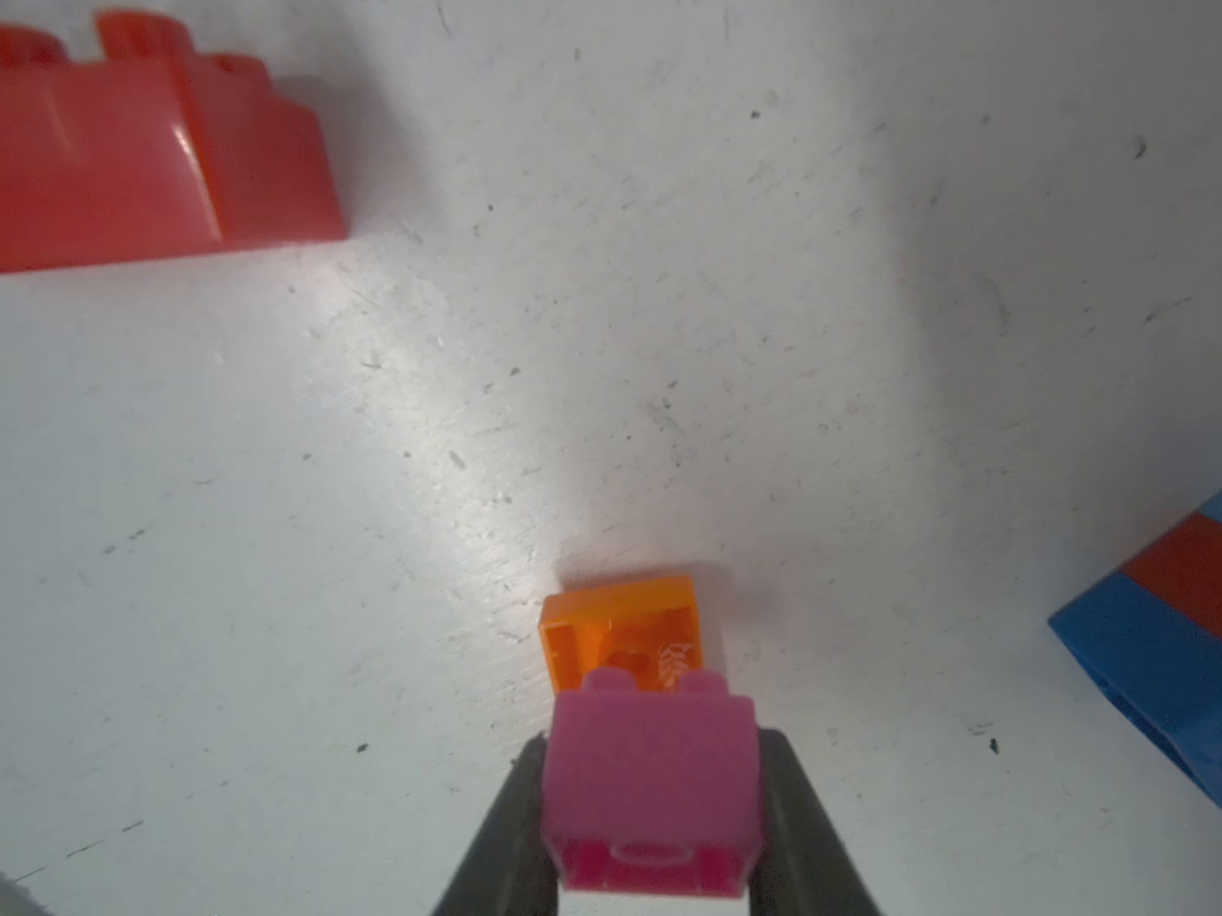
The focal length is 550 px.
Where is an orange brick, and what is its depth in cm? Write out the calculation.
Location: (620, 627)
Edges: (543, 651), (700, 626)
Apparent size = √((700 − 543)² + (651 − 626)²) = 159 px
True size ≈ 3.2 cm
Depth = focal length × true size / apparent size = 550 × 3.2 / 159 = 11.1 cm
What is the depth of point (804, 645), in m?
0.128
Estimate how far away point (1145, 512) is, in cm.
11.9
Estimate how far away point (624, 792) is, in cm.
7.7
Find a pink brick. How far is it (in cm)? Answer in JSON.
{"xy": [647, 785], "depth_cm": 7.7}
